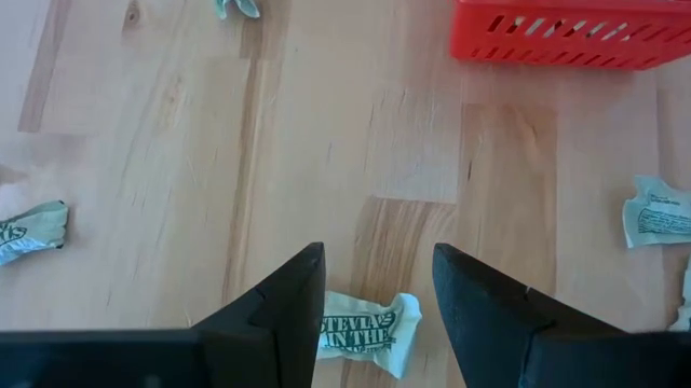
[request] Estimate the distance between the camera and the green-and-white sachet @ 366,330. No need to be exact.
[reply] Its depth is about 137 millimetres.
[request] Could you estimate how far the spot at 343,137 is from the camera? No need to be exact.
[reply] It's about 164 millimetres away.
[request] Tell me: the spot at 164,122 or the spot at 284,317, which is nearer the camera?
[reply] Should be the spot at 284,317.
[request] How far away does the spot at 211,149 sit from the point where this was shot? No need to be exact.
[reply] Estimated at 166 millimetres.
[request] Say the depth of the spot at 512,281. No need to be exact.
[reply] Estimated at 78 millimetres.
